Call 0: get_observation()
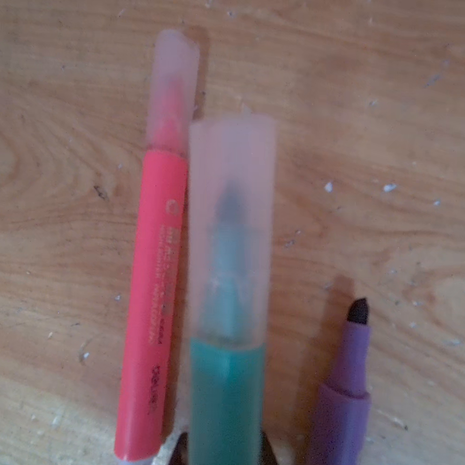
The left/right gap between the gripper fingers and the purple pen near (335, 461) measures 37 mm right.
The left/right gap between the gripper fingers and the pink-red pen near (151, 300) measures 19 mm left.
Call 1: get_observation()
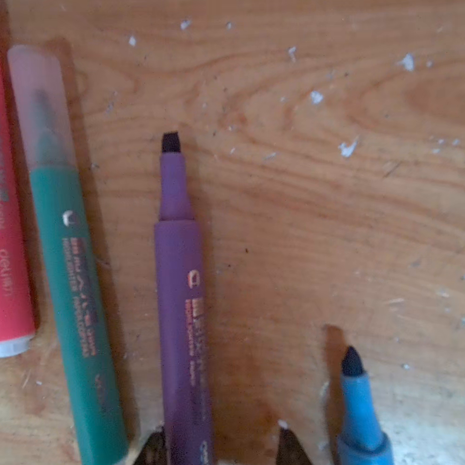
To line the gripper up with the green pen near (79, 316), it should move 44 mm left and 28 mm up.
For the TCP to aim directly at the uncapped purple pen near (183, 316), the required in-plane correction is 8 mm left and 33 mm up.
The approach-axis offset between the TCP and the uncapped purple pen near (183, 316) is 18 mm.
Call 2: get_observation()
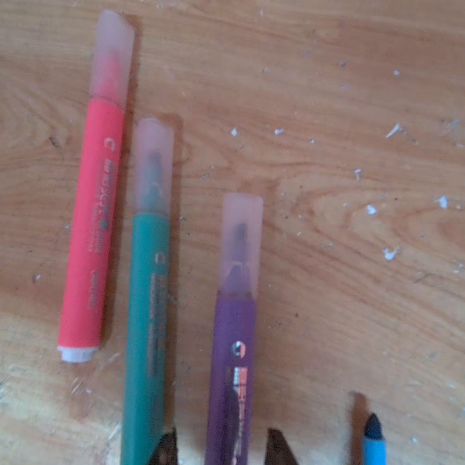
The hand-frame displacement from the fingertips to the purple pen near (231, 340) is 8 mm right, 13 mm up and 33 mm forward.
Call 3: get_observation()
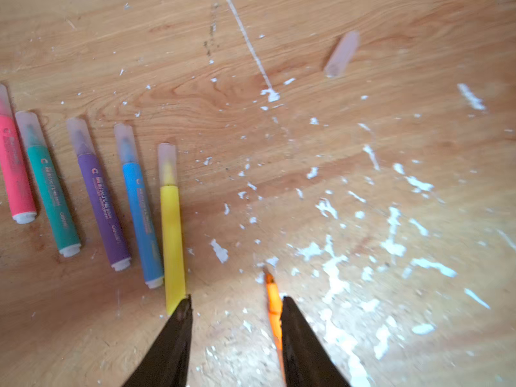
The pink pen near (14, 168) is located 229 mm from the end effector's fingertips.
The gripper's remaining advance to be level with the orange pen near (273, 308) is 49 mm.
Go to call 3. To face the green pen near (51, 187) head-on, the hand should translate 157 mm left and 1 mm up.
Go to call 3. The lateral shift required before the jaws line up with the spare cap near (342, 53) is 105 mm right.
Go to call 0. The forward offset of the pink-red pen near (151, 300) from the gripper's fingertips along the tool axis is 26 mm.
